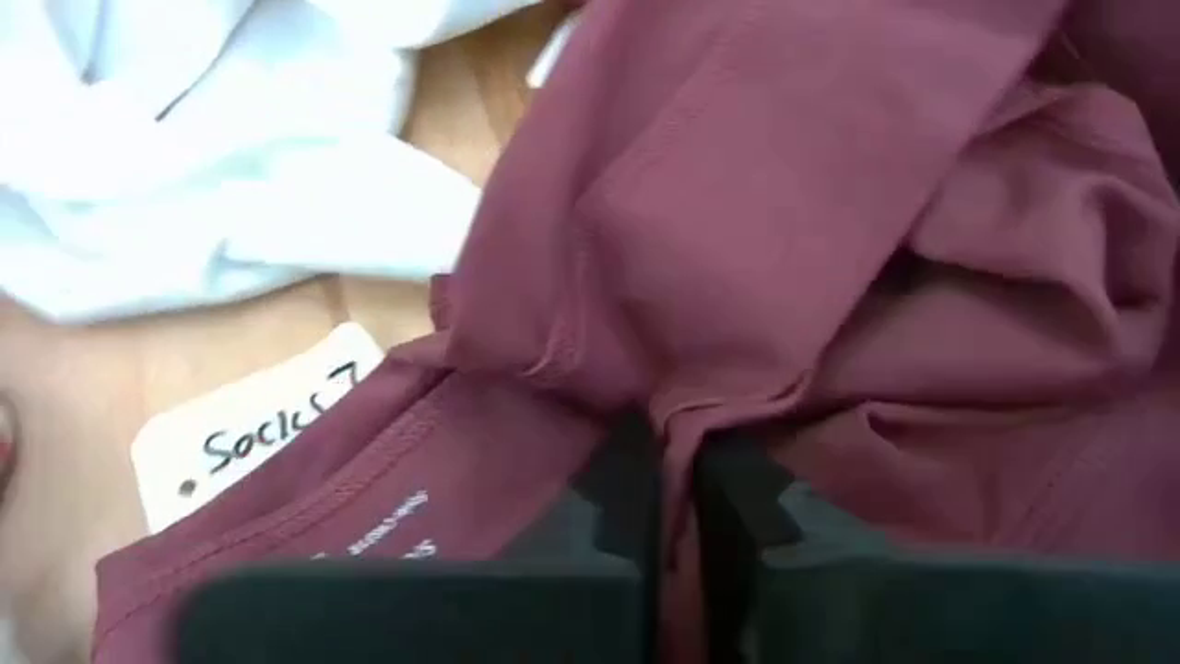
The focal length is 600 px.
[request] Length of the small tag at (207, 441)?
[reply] 1.8 in
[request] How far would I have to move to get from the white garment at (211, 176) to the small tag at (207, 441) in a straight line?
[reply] 2.1 in
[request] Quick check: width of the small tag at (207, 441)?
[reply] 0.6 in
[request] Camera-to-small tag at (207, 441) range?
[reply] 4.2 in
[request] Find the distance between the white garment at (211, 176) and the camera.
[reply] 4.6 in
